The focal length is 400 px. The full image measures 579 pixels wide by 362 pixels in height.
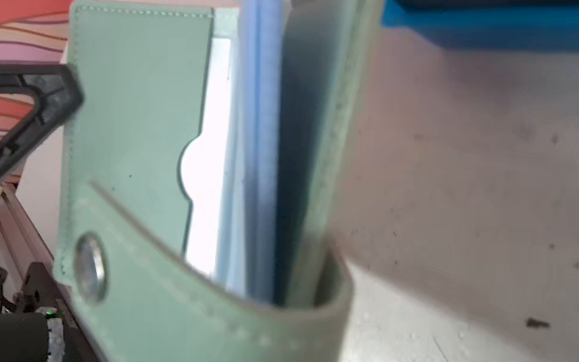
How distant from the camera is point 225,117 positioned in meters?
0.13

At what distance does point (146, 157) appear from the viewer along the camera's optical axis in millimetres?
139

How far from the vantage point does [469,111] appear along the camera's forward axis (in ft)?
0.53

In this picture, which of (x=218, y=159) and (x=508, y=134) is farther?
(x=508, y=134)

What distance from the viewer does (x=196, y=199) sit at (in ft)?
0.44

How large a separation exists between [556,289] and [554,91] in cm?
6.3

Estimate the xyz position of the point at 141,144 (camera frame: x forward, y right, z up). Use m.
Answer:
(0.139, -0.054, 0.013)

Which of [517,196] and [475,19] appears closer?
[475,19]

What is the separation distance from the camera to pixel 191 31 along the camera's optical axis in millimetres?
128

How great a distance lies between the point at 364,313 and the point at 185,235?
8.5cm

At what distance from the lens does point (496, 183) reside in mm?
153

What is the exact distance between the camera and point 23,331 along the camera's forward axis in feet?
1.01

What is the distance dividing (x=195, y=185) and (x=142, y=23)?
0.06m

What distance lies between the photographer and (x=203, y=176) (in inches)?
5.23

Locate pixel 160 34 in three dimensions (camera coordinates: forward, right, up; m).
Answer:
(0.131, -0.046, 0.048)

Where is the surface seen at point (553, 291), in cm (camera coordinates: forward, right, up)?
(14.0, 8.4, -3.2)

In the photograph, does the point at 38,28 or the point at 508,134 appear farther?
the point at 38,28

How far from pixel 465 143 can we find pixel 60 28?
1.890 ft

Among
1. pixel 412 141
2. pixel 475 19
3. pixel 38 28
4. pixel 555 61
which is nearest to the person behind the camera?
pixel 475 19

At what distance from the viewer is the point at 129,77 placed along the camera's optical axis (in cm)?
13.7

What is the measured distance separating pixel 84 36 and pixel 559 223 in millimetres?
177

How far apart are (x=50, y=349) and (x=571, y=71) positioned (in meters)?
0.37

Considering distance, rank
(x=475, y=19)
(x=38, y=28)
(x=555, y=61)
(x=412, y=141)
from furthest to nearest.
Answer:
1. (x=38, y=28)
2. (x=412, y=141)
3. (x=555, y=61)
4. (x=475, y=19)
